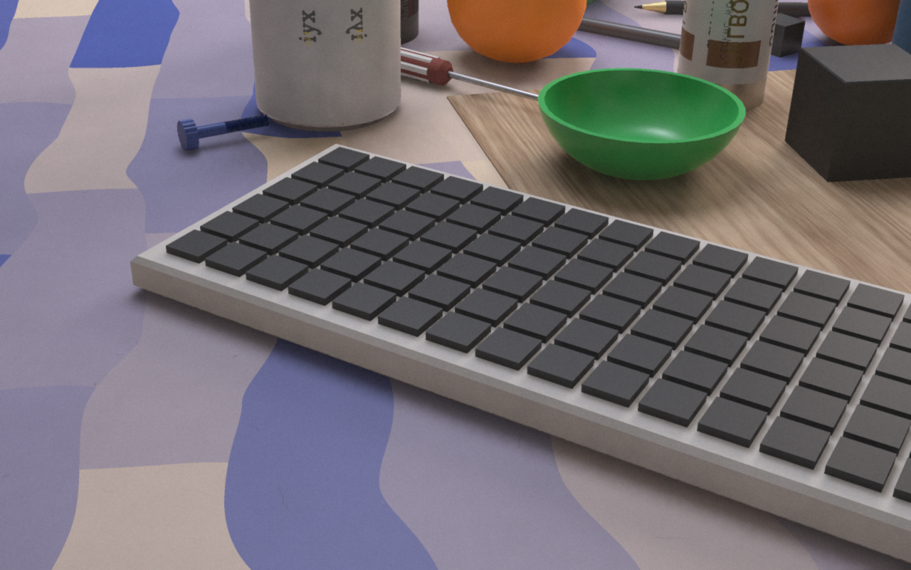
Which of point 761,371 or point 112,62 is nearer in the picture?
point 761,371

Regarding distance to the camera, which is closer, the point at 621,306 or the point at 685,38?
the point at 621,306

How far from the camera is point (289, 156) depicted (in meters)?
0.563

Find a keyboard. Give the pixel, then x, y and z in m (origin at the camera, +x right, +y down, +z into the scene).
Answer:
(578,330), at (0.041, 0.015, 0.398)

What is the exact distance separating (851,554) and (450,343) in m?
0.138

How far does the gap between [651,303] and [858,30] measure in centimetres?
35.3

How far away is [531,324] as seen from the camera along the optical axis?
401mm

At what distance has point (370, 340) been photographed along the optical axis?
398mm

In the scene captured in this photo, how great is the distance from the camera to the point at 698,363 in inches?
15.02

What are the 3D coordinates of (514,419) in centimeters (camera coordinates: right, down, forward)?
(1.9, 4.2, 37.8)

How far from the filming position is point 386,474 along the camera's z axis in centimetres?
35.9

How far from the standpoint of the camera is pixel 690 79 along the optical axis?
0.576m

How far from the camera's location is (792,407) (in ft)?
1.185

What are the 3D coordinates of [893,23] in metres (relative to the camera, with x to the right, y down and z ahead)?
(0.251, -0.150, 0.686)

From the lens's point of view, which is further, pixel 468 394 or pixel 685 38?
pixel 685 38

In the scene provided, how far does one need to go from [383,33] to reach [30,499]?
307 millimetres

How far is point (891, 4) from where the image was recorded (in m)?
0.678

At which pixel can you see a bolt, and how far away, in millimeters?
(195, 134), 560 millimeters

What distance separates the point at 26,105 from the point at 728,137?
13.89 inches
